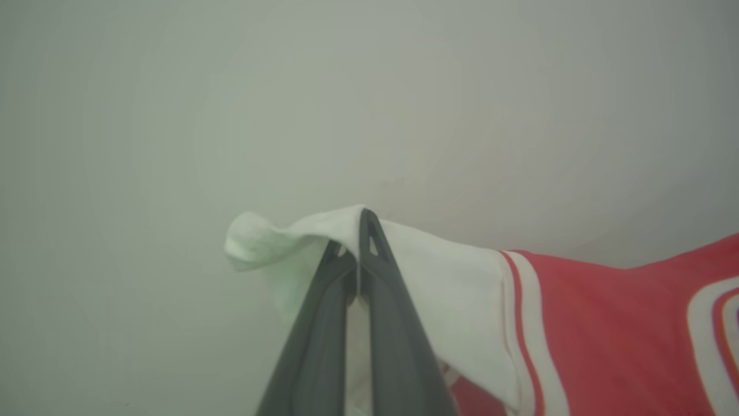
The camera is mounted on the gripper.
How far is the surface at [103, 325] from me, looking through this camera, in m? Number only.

0.304

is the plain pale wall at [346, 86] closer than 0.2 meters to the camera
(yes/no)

no

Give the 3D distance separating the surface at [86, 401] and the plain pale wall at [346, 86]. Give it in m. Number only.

0.495

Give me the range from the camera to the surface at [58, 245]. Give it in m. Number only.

0.278

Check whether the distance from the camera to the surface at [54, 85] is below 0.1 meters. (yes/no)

no

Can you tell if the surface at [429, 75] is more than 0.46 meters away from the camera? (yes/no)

no

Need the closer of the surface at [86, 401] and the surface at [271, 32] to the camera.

surface at [271, 32]

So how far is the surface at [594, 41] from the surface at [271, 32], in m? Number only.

0.335

